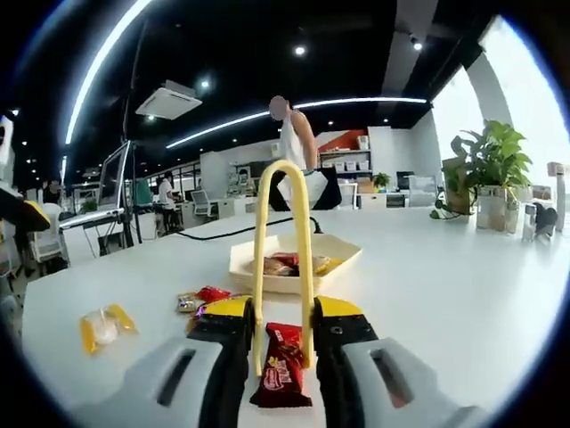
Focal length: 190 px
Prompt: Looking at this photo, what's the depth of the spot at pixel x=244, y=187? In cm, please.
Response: Around 455.5cm.

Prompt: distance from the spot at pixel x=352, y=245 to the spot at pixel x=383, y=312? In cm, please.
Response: Around 13.9cm.

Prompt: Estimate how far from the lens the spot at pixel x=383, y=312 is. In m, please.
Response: Around 0.152m.

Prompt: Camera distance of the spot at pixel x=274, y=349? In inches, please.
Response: Around 4.5in.

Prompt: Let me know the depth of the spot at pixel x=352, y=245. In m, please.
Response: Around 0.282m.

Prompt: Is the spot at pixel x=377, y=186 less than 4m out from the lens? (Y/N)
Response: Y.

